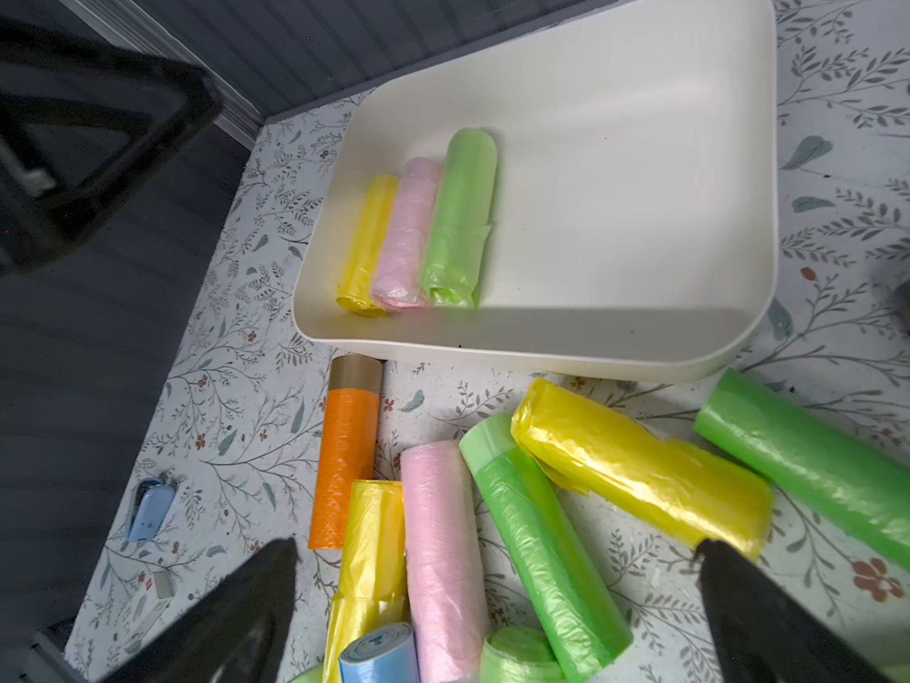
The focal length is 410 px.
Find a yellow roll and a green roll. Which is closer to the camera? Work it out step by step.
Yellow roll: at (642, 479), depth ≈ 22.7 cm
Green roll: at (459, 220), depth ≈ 34.5 cm
Comparison: 22.7 < 34.5
Closer to the camera: yellow roll
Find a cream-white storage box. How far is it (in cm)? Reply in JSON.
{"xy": [630, 163], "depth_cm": 34.3}
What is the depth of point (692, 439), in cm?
26.3
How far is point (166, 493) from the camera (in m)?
0.464
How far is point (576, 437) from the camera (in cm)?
24.8
